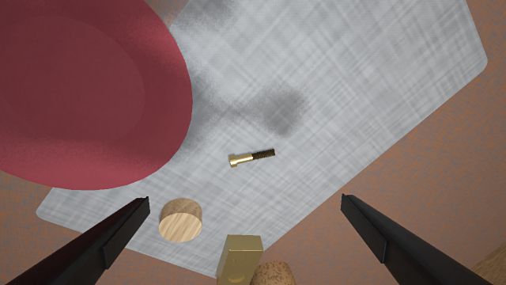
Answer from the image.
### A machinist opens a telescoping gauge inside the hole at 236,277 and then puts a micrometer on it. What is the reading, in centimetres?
2.2 cm

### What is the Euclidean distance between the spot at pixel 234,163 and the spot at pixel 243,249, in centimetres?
12.2 cm

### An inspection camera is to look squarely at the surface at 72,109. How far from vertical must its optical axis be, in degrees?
0°

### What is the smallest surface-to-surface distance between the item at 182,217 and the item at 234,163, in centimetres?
6.2 cm

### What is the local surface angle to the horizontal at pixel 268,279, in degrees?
88°

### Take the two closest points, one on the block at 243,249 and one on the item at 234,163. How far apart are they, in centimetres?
10.9 cm

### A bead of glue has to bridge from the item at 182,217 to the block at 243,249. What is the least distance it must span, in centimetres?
4.7 cm

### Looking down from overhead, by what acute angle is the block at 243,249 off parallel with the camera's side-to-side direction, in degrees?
75°

